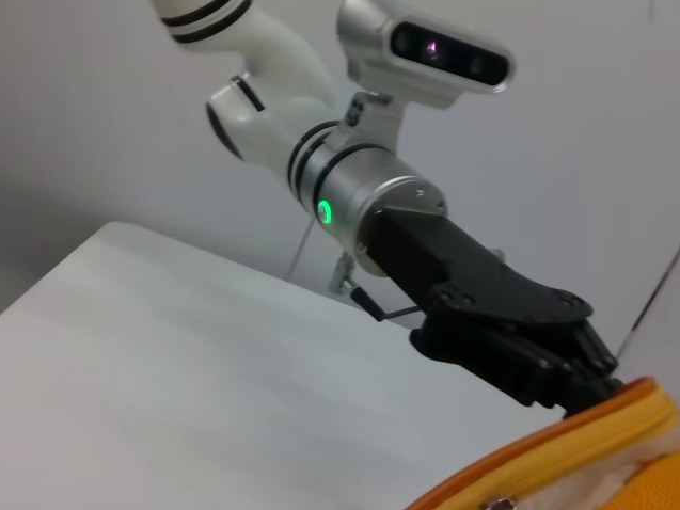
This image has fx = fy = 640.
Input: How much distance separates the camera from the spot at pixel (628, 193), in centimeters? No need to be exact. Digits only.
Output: 82
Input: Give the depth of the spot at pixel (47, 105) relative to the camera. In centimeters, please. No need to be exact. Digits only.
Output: 76
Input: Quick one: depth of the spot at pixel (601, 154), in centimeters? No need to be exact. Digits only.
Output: 80
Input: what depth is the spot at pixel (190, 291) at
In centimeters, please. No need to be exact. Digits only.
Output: 74
